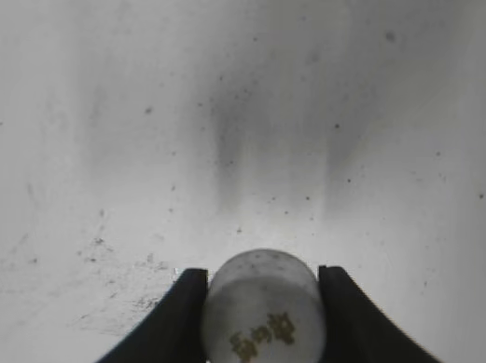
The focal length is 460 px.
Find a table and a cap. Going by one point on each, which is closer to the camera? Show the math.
Table: at (388, 140), depth ≈ 13.9 cm
Cap: at (264, 319), depth ≈ 9.9 cm
Depths: 9.9 < 13.9
Closer to the camera: cap
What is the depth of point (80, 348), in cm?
18.0
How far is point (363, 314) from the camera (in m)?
0.092
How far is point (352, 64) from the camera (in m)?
0.131
